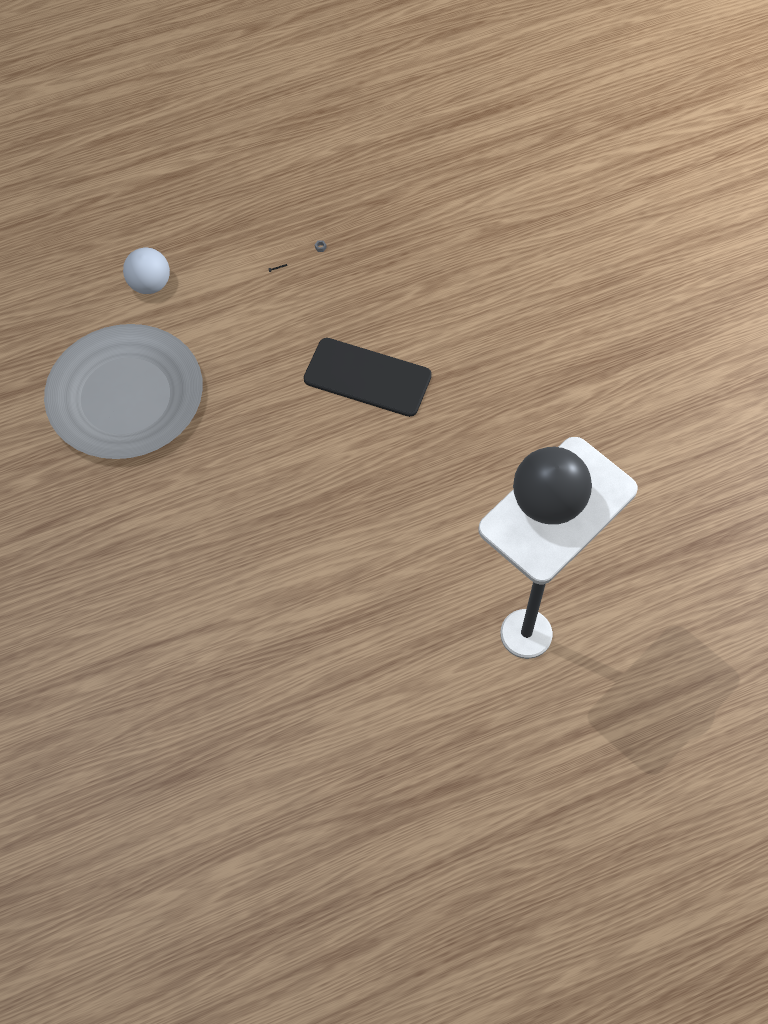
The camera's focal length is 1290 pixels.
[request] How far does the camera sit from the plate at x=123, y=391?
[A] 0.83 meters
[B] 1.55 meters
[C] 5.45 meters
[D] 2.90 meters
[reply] B
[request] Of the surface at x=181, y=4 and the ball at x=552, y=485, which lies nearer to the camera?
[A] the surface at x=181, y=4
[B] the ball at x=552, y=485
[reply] B
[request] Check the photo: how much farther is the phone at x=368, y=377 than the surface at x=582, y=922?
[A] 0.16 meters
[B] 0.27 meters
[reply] B
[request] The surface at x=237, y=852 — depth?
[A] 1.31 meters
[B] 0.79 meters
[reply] A
